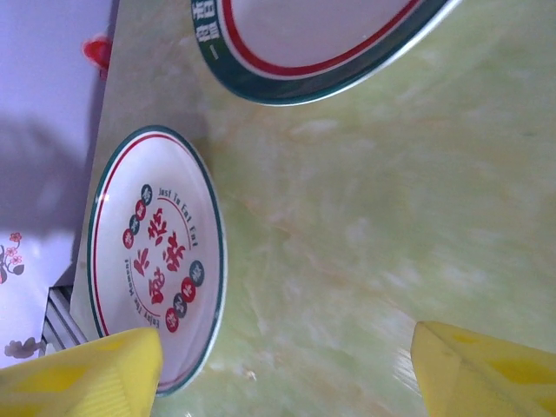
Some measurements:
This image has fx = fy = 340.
> In the end effector's frame, what's the up/down move from the current aim to the green-and-red-rimmed plate at (321, 43)?
Options: 7.7cm up | 7.7cm down
7.7cm up
> Along the gripper's pointing direction, how far is the fingertip plane from the red-patterned plate at (156, 261)?
Options: 16.3cm | 9.2cm
16.3cm
> In the photo, does the green-and-red-rimmed plate at (321, 43) appear to the left of the hand?
Options: Yes | No
No
> Quick one: lateral offset from the jaws to the red-patterned plate at (156, 261)?
Options: 10.3cm to the right | 10.3cm to the left
10.3cm to the left
> How far must I push the gripper forward so the fingertips line up with the green-and-red-rimmed plate at (321, 43)?
Options: 12.5cm | 7.4cm
12.5cm
